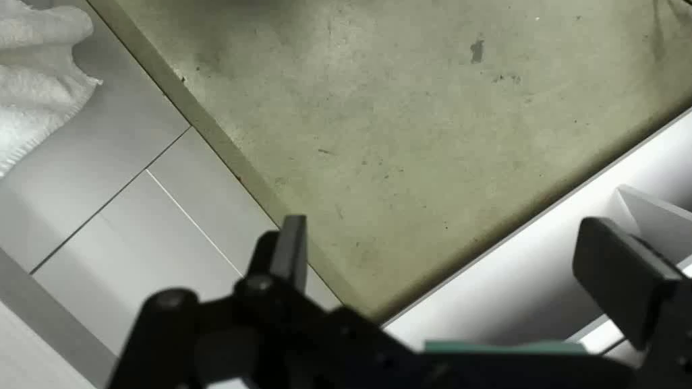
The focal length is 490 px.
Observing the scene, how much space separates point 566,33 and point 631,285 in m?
1.460

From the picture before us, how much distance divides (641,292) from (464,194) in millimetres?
1433

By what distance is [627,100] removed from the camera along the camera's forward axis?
4.829 feet

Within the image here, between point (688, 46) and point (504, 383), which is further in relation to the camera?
point (688, 46)

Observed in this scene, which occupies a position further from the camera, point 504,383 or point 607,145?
point 607,145

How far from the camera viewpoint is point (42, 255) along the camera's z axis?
0.472 m

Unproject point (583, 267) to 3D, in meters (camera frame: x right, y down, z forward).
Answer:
(0.076, 0.023, 0.159)

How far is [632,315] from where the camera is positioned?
13.3cm

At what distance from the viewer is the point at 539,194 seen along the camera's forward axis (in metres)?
1.553

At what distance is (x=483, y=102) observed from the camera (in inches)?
56.84

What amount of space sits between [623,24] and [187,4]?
1.219 meters

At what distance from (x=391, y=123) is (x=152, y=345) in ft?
4.517

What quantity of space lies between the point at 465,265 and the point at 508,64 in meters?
0.639

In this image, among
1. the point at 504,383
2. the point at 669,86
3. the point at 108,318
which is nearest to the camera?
the point at 504,383

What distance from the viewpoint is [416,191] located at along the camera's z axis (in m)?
1.513

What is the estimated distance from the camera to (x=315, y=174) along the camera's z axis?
146.9 cm

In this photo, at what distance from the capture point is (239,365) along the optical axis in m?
0.115

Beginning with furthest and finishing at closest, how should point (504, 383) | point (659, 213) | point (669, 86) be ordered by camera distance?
point (669, 86), point (659, 213), point (504, 383)

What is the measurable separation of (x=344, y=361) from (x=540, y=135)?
1534 millimetres

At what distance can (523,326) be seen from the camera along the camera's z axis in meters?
1.546

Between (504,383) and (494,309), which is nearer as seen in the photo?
(504,383)

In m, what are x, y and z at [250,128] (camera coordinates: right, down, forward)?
(-0.274, -0.190, 1.414)

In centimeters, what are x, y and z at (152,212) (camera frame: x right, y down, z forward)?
(-26.8, 2.5, 68.6)
